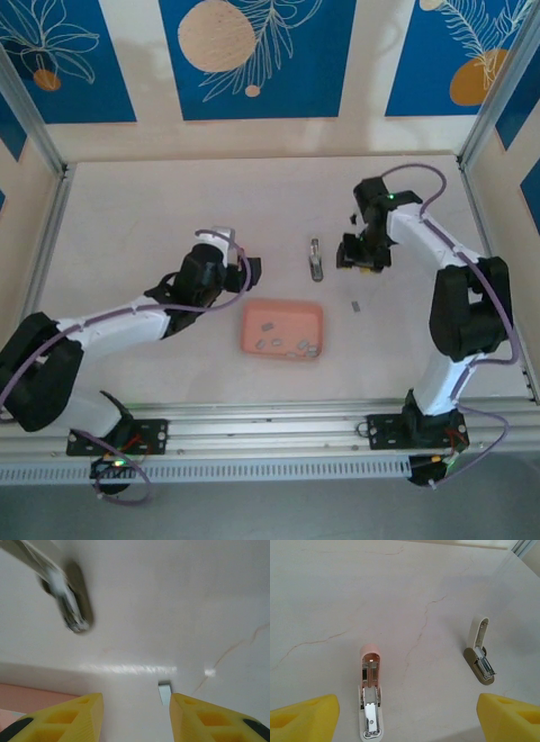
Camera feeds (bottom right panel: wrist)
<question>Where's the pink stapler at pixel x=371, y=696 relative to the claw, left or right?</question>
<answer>left</answer>
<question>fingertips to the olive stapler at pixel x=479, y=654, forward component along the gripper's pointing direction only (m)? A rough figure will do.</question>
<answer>about 0.16 m</answer>
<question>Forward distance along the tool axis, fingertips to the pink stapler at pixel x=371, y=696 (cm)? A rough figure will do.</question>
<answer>about 8 cm</answer>
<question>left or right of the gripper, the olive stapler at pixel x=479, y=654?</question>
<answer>right</answer>
